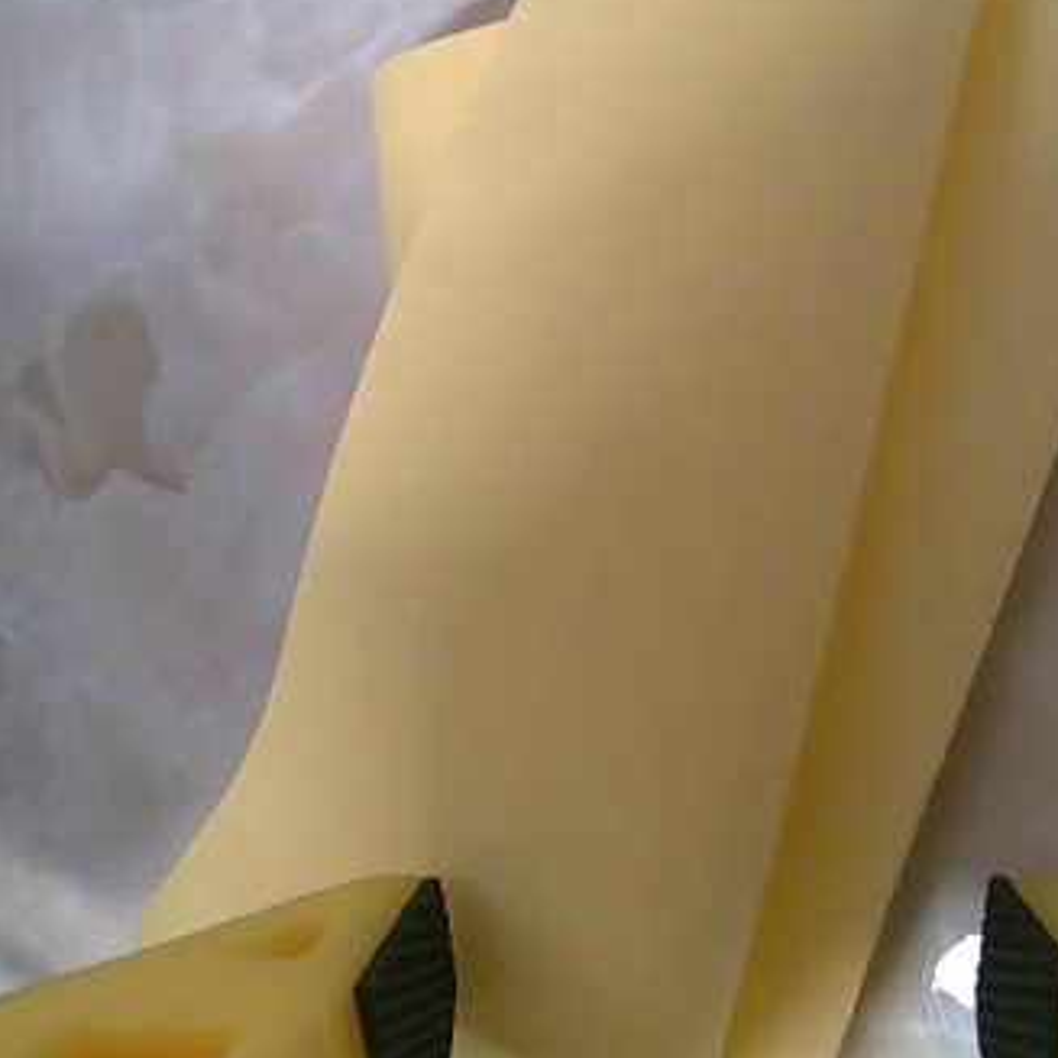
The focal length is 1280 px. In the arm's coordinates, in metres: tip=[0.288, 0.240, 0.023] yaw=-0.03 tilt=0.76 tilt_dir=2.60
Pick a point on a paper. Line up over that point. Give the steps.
Paper: at (745, 412)
Spot straight below the gripper: (761, 914)
Error right in the image ~ 0.000 m
Error up in the image ~ 0.038 m
Image right, in the arm's axes = (cos(yaw), sin(yaw)) = (cos(-0.03), sin(-0.03)) = (1.000, -0.030)
Image up, in the arm's axes = (-sin(yaw), cos(yaw)) = (0.030, 1.000)
Move = error right * image right + error up * image up = 0.000 * (1.000, -0.030) + 0.038 * (0.030, 1.000) = (0.001, 0.038) m
Target = tip + move = (0.288, 0.240) + (0.001, 0.038) = (0.289, 0.278) m
Distance to move = sqrt(0.001**2 + 0.038**2) = 0.038 m
Lined up before the move (within 0.02 m)? 0.038 >= 0.02, so no
